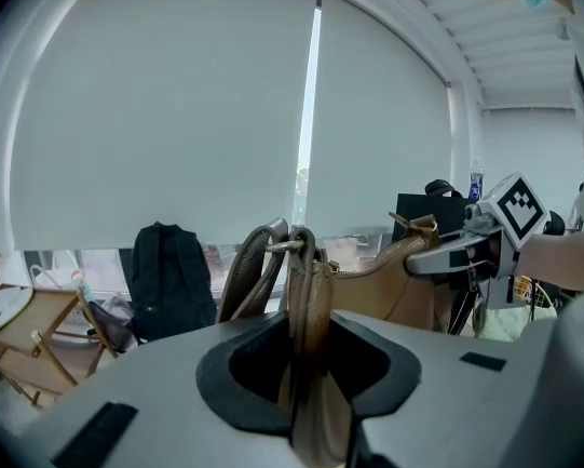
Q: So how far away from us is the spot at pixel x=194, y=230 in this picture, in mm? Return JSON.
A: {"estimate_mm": 675}
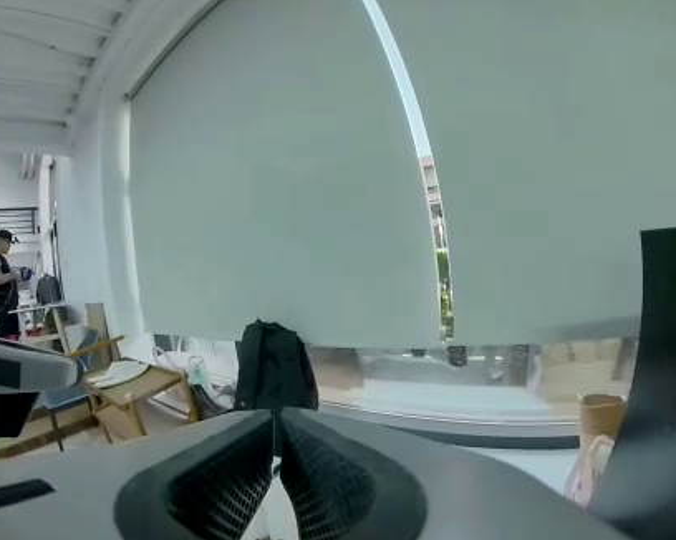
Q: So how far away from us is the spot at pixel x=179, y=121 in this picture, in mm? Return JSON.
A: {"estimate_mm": 1089}
